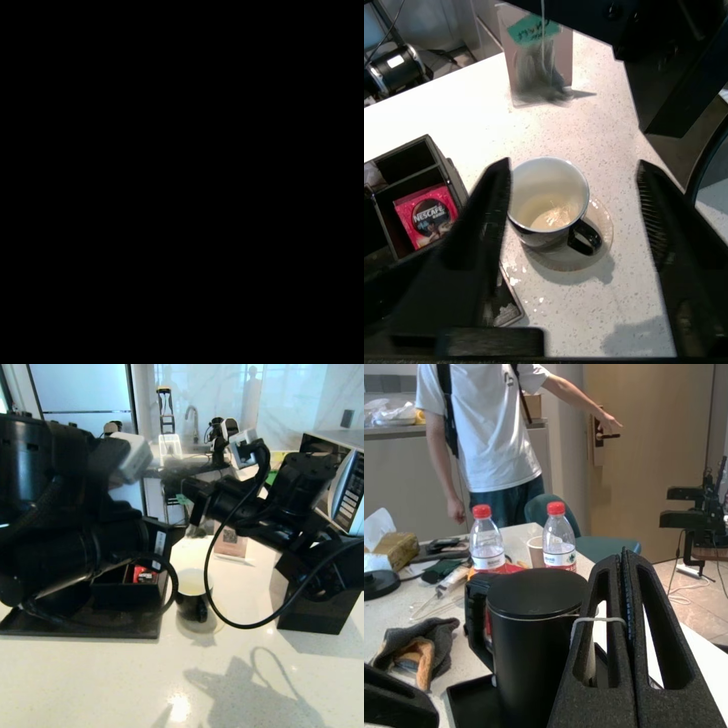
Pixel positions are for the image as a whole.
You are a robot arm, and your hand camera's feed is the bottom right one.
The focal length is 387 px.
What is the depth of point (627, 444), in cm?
243.8
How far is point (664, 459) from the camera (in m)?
2.611
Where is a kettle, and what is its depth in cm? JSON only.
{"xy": [532, 651], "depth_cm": 41.3}
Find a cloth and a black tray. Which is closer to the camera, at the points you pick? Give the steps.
Cloth: at (415, 651), depth ≈ 63.2 cm
Black tray: at (469, 717), depth ≈ 52.0 cm
Comparison: 52.0 < 63.2
Closer to the camera: black tray
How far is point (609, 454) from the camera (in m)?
2.416
